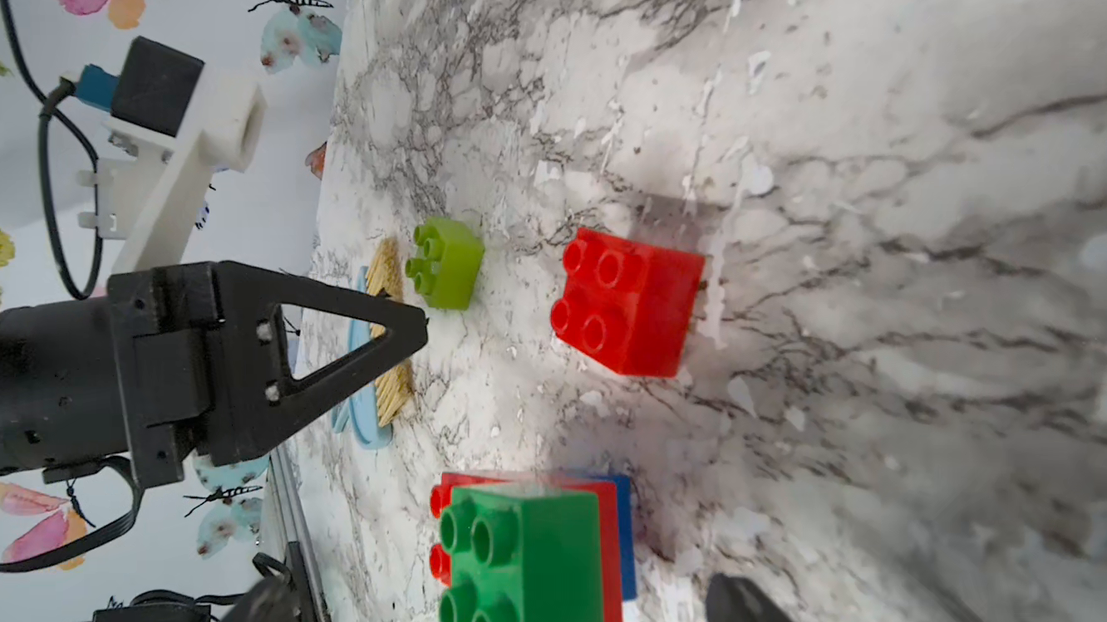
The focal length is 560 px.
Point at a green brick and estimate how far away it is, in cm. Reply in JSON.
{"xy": [523, 599], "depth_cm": 10.5}
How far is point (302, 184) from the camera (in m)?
0.661
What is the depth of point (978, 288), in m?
0.094
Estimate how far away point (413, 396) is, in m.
0.313
